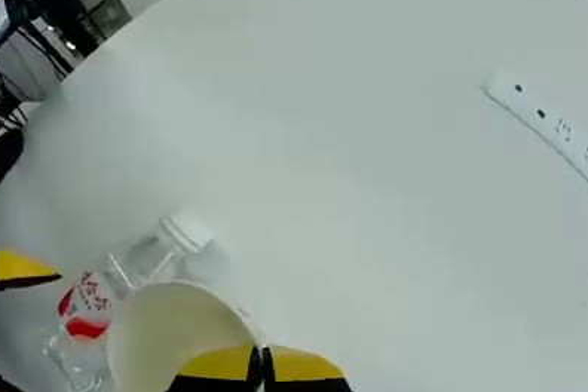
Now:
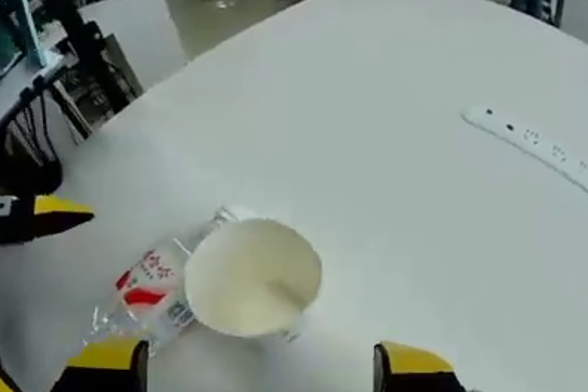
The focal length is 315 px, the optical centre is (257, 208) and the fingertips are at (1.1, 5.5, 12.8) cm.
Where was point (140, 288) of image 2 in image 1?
[80, 318]
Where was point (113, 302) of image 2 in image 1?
[59, 328]
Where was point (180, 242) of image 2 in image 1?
[118, 263]
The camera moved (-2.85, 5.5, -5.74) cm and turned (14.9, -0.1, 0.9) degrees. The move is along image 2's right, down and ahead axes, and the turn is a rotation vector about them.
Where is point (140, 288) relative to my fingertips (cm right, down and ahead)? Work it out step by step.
Match in image 1: (80, 318)
Lens distortion: too large to triangulate
Depth ≈ 19.7 cm
Right of the camera ≈ -7.9 cm
Down from the camera ≈ 5.4 cm
Offset = (right, down, depth) − fingertips = (-7.9, 5.4, 19.7) − (1.1, 5.5, 12.8) = (-9.0, -0.1, 6.9) cm
If I closed now, would that point be between the fingertips? no
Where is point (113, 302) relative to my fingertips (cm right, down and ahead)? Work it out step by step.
Match in image 1: (59, 328)
Lens distortion: too large to triangulate
Depth ≈ 20.3 cm
Right of the camera ≈ -10.4 cm
Down from the camera ≈ 6.8 cm
Offset = (right, down, depth) − fingertips = (-10.4, 6.8, 20.3) − (1.1, 5.5, 12.8) = (-11.5, 1.3, 7.5) cm
If I closed now, would that point be between the fingertips? no
